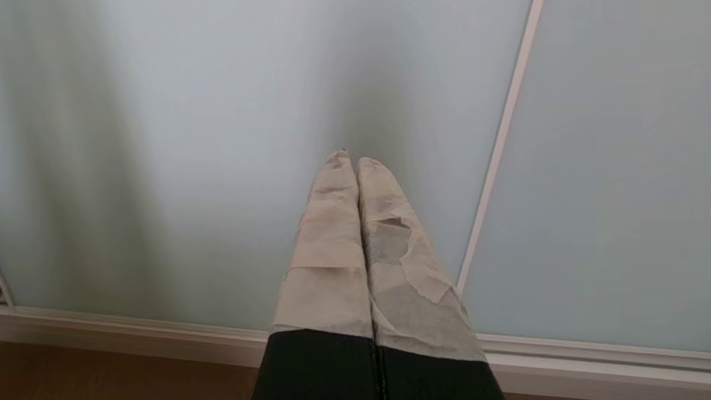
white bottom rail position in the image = [127, 334]
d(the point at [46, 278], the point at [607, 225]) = 37.5 inches.
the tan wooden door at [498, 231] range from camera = Not found.
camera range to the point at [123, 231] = 30.2 inches.
